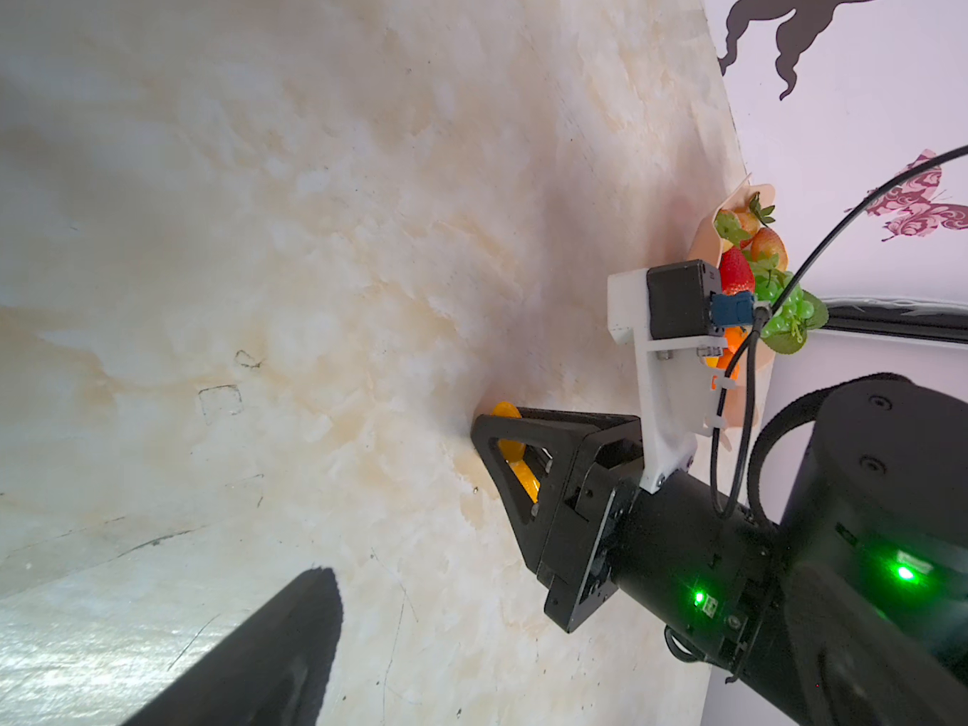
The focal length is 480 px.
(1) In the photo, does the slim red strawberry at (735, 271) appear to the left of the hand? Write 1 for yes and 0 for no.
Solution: 0
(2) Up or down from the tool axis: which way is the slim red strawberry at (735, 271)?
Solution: Down.
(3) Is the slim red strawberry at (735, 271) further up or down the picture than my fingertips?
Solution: Up.
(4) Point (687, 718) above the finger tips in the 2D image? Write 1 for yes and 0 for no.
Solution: 0.
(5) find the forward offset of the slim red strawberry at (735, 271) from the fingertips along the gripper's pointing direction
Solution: Approx. 35.8 cm.
